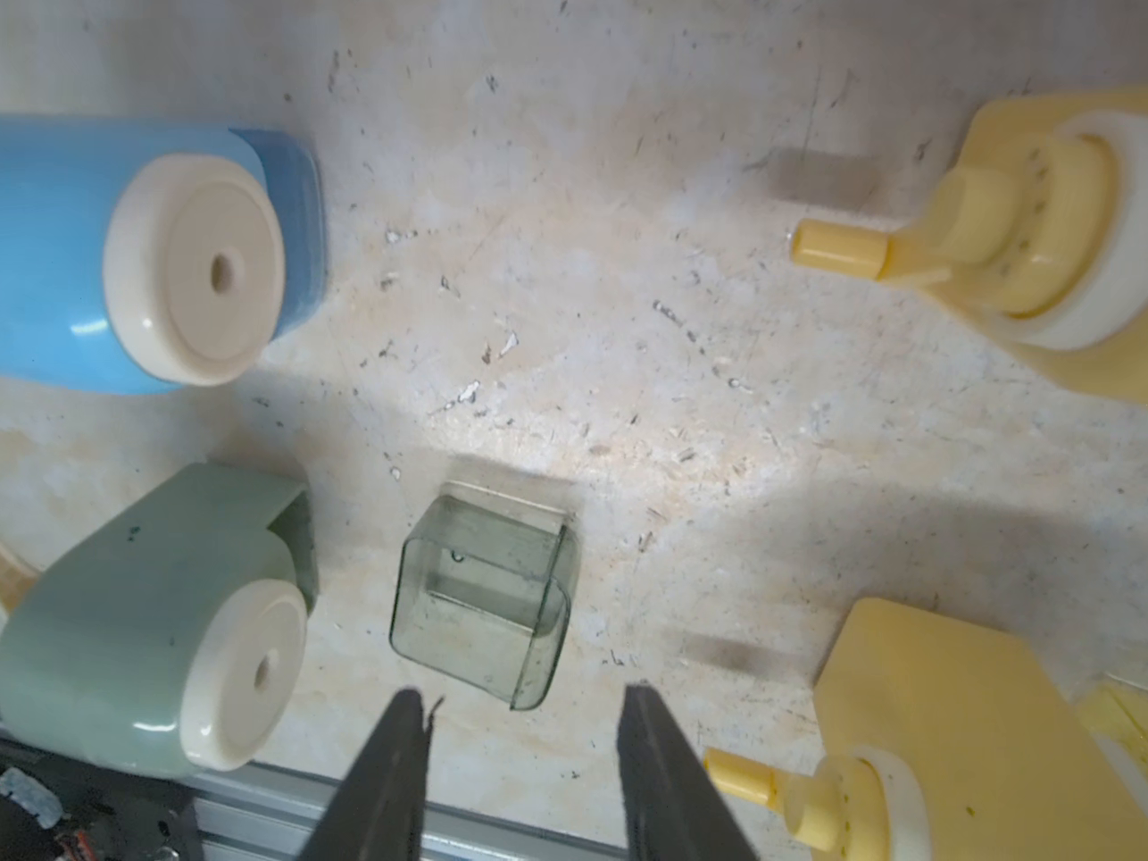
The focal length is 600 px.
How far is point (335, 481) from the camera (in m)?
0.23
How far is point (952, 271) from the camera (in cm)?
11.2
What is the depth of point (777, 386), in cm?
18.1
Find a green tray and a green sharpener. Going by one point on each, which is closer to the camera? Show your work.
Green tray: at (483, 595), depth ≈ 22.0 cm
Green sharpener: at (148, 626), depth ≈ 15.9 cm
Comparison: 15.9 < 22.0
Closer to the camera: green sharpener
